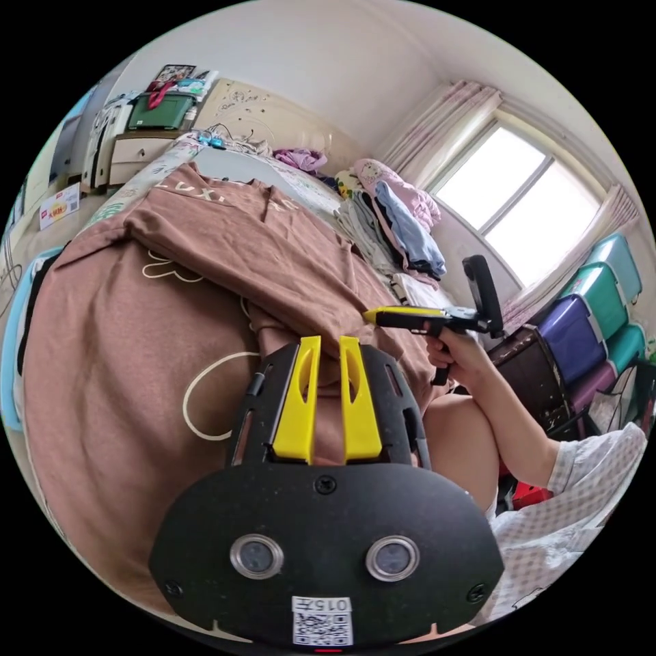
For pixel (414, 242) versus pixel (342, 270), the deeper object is pixel (414, 242).
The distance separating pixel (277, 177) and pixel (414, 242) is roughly 70 centimeters.
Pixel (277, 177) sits 70 centimeters from the camera.
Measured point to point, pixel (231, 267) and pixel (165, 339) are 11 centimeters apart.
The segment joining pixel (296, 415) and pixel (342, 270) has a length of 33 centimeters.
